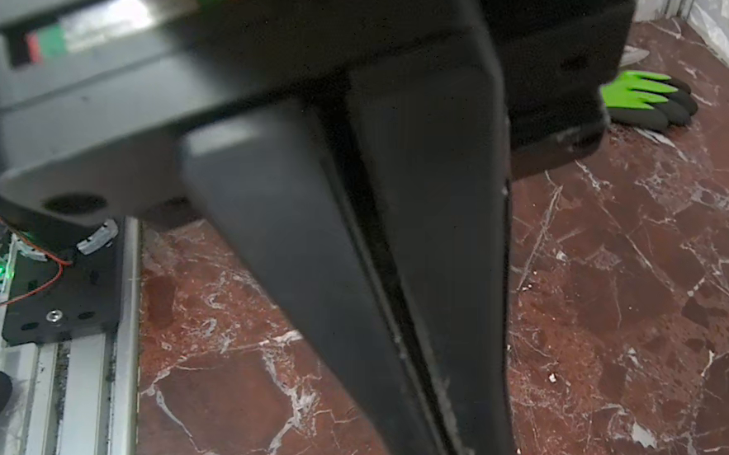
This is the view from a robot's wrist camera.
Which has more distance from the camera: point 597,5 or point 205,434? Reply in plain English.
Point 205,434 is more distant.

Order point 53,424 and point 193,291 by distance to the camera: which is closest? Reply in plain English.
Point 53,424, it seems.

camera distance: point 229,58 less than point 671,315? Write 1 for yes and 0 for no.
1

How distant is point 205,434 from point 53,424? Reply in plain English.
Estimated: 10.1 centimeters.

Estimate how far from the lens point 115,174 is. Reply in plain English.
That's 9.6 centimeters.

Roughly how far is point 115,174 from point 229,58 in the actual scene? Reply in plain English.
~2.5 centimeters

